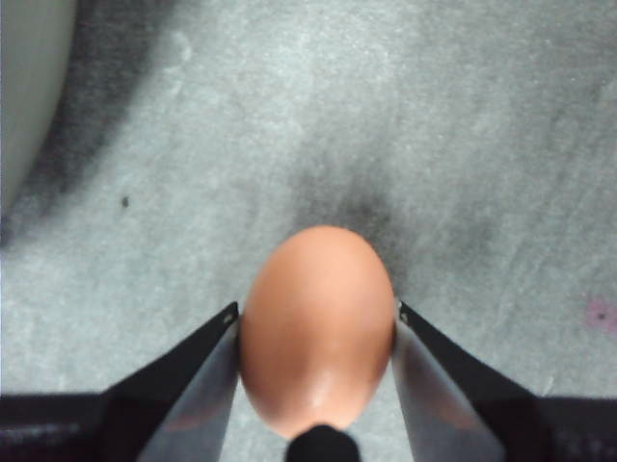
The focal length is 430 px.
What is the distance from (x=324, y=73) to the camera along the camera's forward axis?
147mm

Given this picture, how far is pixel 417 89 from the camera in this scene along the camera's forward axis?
0.467 feet

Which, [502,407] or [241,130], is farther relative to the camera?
[241,130]

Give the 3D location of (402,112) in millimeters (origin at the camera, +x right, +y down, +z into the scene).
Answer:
(28, -39, 143)

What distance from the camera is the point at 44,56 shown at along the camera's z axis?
12.3 centimetres

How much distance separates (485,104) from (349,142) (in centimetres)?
4.5

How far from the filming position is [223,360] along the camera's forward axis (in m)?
0.104

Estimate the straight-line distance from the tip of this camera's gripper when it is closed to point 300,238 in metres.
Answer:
0.028

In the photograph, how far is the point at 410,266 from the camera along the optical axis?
5.58 inches

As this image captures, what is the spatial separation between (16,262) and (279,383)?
0.396 ft

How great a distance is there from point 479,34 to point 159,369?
0.134 meters

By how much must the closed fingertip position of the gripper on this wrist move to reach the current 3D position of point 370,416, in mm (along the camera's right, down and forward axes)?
(18, 35, 9)

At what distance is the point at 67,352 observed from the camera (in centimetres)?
15.7

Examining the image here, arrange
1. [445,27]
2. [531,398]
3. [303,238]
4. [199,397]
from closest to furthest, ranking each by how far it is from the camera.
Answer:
[531,398]
[199,397]
[303,238]
[445,27]

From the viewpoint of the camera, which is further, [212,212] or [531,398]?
[212,212]

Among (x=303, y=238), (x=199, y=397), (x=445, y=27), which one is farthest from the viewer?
(x=445, y=27)

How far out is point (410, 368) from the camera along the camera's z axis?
0.106 m

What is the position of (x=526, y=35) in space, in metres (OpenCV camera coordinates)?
(0.067, -0.062, 0.138)

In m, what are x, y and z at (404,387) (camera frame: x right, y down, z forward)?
(0.022, 0.040, 0.110)

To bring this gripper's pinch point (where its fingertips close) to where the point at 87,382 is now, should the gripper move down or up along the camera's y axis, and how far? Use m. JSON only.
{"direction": "down", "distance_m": 0.029}

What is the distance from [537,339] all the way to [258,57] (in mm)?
130

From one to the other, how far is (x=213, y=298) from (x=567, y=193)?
4.72 inches

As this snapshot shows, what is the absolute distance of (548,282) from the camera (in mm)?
136

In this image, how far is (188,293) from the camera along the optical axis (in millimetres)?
152

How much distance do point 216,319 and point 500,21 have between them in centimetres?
12.6

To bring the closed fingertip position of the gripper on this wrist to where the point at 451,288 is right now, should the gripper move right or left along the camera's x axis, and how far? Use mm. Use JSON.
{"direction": "right", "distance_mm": 44}
